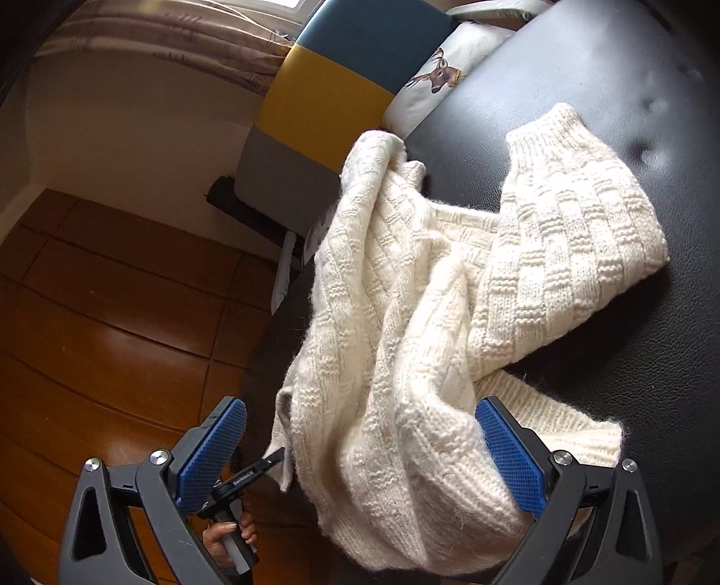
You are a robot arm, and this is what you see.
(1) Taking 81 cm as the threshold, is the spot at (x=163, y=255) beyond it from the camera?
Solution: yep
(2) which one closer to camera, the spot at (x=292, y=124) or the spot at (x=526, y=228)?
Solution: the spot at (x=526, y=228)
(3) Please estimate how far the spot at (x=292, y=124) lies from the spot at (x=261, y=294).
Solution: 103.6 cm
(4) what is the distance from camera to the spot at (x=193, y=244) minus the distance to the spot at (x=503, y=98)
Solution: 127.2 cm
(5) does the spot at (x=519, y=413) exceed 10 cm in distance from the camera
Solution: yep
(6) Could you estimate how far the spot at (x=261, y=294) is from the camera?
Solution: 160.2 cm
